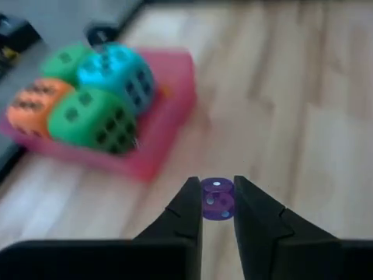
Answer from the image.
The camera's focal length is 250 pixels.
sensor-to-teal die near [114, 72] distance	0.342 m.
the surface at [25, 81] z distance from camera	2.409 m.
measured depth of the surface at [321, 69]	0.357 m.
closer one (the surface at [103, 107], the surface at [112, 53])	The surface at [103, 107].
